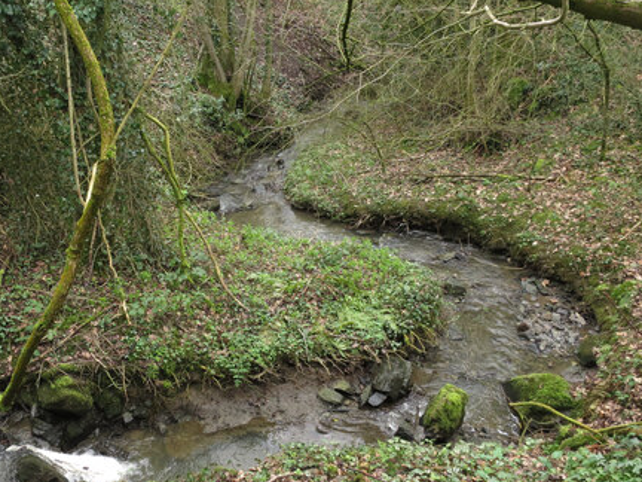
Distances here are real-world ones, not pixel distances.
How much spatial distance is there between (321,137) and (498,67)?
5.56m

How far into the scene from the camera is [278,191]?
562 inches

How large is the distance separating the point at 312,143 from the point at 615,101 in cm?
777

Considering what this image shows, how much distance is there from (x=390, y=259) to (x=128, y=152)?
4549 millimetres

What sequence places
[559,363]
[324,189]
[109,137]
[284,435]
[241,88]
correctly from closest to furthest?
1. [109,137]
2. [284,435]
3. [559,363]
4. [324,189]
5. [241,88]

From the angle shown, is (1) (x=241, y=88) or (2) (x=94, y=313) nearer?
(2) (x=94, y=313)

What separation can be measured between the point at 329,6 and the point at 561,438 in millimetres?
13595

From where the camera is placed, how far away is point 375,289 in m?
8.31

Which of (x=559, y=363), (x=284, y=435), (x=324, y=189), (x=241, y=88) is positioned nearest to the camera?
(x=284, y=435)

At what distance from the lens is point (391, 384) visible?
6999 mm

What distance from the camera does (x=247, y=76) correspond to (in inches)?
628

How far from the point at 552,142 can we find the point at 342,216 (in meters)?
4.85

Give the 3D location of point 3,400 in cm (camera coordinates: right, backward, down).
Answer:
(-373, -580, 188)

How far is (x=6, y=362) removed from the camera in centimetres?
623

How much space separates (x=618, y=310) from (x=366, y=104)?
900 centimetres

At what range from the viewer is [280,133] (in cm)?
1617

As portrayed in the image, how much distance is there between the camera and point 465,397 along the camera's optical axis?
681cm

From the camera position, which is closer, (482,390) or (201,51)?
(482,390)

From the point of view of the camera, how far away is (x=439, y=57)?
40.5ft

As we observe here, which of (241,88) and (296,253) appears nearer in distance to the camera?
(296,253)

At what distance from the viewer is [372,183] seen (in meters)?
12.9

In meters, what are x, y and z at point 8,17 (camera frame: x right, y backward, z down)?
(-3.86, -6.19, -2.76)

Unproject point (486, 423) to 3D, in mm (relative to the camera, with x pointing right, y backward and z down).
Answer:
(2018, -6631, 2245)
